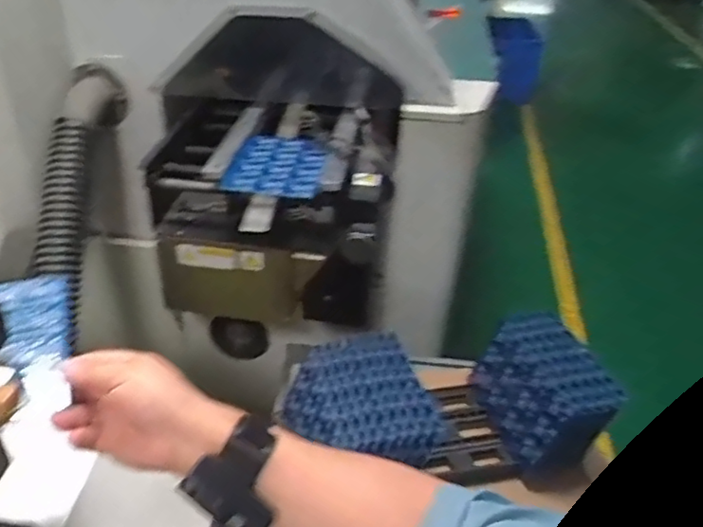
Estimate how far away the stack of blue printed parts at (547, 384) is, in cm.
89.0
